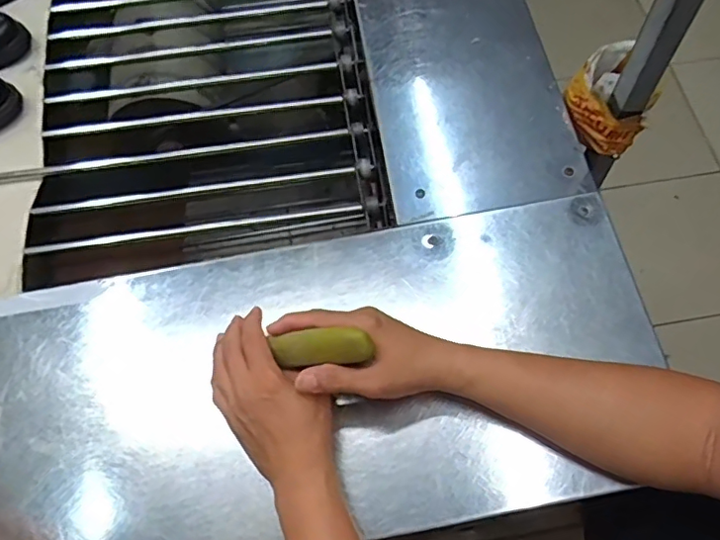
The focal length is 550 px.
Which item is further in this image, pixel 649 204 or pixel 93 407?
pixel 649 204

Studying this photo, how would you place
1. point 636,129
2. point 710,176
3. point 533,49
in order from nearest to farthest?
point 636,129 < point 533,49 < point 710,176

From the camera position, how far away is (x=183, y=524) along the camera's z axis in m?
0.502

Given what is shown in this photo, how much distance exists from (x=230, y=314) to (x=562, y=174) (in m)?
0.393

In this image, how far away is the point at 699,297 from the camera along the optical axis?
141.1 cm

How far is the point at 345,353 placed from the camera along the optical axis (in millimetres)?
461

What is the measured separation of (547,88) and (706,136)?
3.266 feet

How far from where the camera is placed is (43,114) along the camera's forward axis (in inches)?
30.43

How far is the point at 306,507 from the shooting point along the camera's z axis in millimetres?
438

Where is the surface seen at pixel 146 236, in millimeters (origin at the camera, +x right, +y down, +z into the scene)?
(-258, -40, 692)

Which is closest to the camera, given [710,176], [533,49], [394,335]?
[394,335]

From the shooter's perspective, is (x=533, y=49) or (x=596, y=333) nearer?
(x=596, y=333)

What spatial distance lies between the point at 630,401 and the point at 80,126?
0.736 metres

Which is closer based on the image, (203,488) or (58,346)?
(203,488)

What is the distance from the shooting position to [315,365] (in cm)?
47.4

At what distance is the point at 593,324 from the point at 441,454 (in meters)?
0.197

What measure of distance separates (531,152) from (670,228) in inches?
39.33

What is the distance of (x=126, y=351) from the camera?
1.908 ft

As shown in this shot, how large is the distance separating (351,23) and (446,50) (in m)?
0.159

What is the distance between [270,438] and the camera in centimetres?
46.7

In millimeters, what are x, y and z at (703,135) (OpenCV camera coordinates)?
(907, -357, 1396)

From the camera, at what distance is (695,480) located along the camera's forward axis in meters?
0.411

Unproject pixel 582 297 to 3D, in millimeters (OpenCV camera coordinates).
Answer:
(225, 28, 545)
